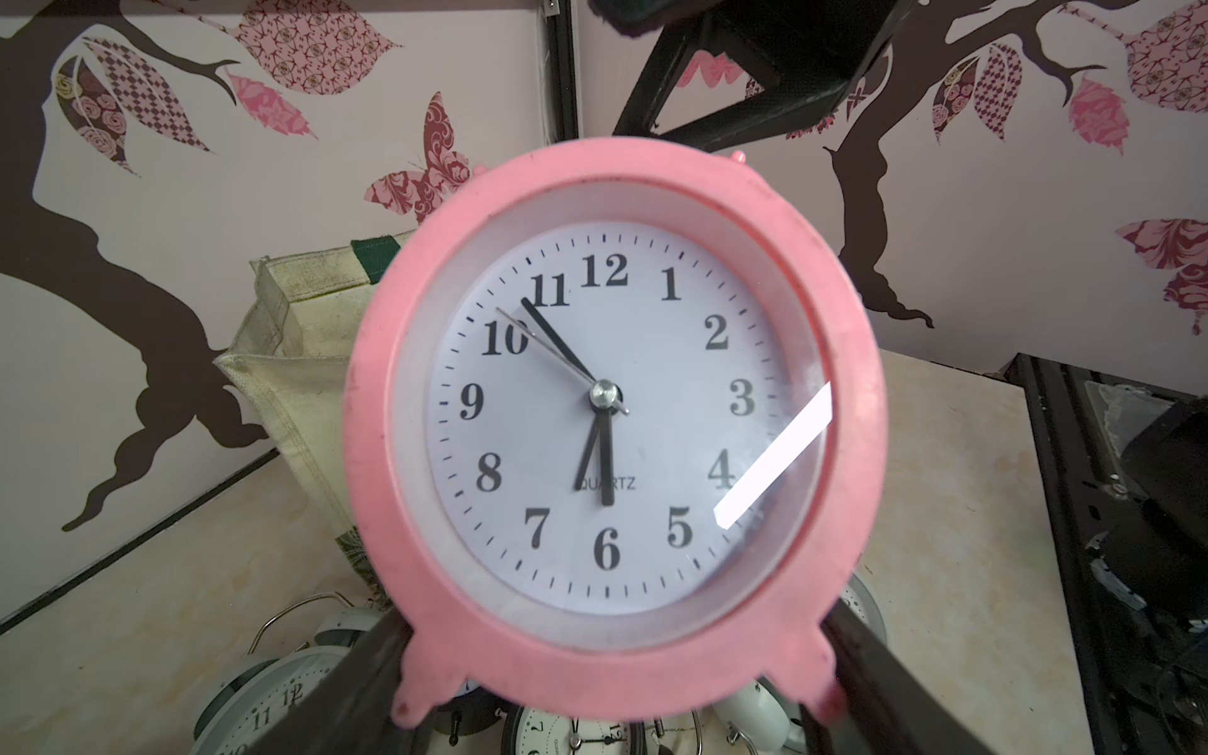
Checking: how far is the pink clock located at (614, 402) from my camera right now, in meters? 0.085 m.
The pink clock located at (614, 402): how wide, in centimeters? 10.1 cm.
